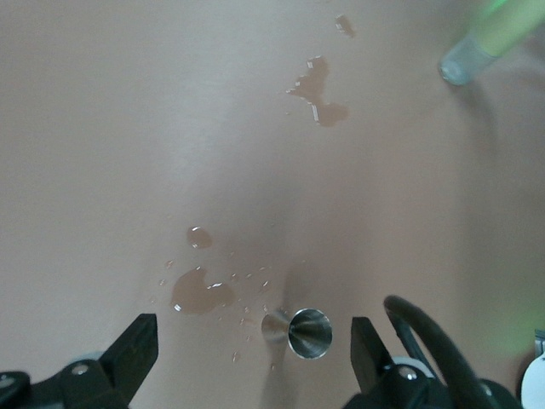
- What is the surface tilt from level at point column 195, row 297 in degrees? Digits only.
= 0
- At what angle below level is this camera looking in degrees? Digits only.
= 66
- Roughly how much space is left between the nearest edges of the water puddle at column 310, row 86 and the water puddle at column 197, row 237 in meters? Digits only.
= 0.26
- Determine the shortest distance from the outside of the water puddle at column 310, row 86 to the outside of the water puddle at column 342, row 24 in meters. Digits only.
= 0.08
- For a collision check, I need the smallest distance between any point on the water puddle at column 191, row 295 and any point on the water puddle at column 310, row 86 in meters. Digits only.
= 0.30
